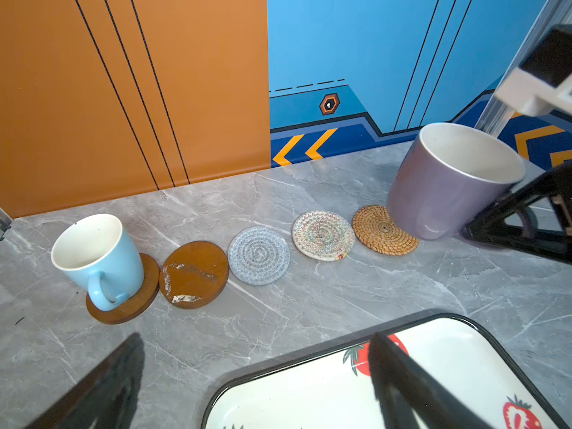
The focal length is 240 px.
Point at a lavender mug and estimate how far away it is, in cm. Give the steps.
Pixel: (443, 186)
Opposite edges: (425, 239), (483, 132)
Size in the image = sqrt((483 - 425)^2 + (239 - 132)^2) = 122 px
True size ≈ 11.7 cm
Distance from the camera = focal length * true size / size in the image = 240 * 11.7 / 122 = 23.0 cm
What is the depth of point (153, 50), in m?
0.397
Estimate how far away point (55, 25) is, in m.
0.351
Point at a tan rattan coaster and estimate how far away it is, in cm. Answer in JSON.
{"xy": [381, 230], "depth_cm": 42.1}
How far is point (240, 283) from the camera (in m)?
0.376
